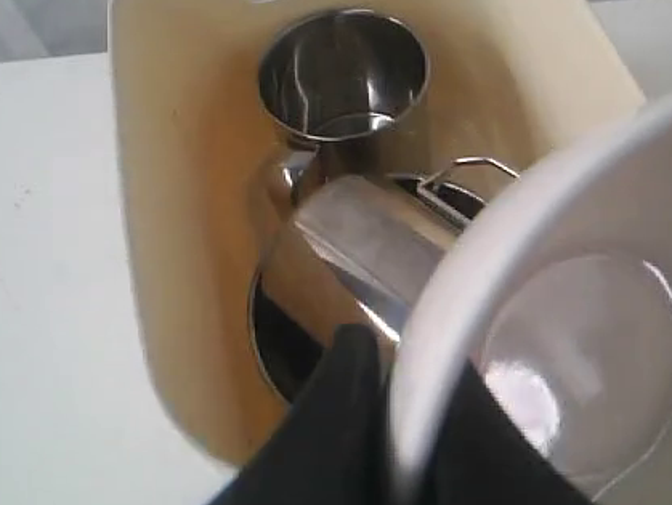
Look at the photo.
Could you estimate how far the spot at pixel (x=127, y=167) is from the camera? Its depth is about 10.8 in.
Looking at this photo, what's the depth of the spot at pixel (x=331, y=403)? The depth is 3.7 in.
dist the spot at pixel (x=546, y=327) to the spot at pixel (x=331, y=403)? I get 2.8 in.
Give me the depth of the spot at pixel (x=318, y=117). Close to 17.1 in.
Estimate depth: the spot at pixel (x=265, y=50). About 15.5 in.
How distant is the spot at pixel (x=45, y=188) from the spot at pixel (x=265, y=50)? roughly 6.5 in
